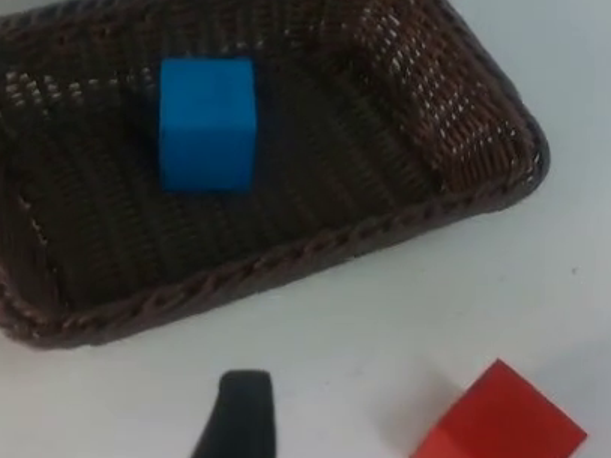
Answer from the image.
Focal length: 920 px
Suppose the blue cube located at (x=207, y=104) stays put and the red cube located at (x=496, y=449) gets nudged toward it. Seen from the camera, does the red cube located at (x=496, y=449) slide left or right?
left
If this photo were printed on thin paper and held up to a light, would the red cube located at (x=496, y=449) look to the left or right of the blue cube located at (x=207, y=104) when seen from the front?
right
